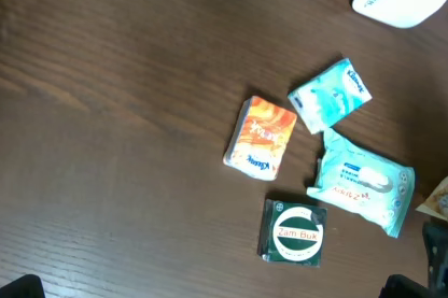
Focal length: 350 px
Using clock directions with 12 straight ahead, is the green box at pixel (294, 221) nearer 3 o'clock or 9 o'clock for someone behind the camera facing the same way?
3 o'clock
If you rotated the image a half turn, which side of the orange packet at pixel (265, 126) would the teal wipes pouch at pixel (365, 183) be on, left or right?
left
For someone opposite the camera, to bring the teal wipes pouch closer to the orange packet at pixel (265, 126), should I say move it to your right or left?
right
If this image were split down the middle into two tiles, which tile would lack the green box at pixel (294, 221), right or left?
left
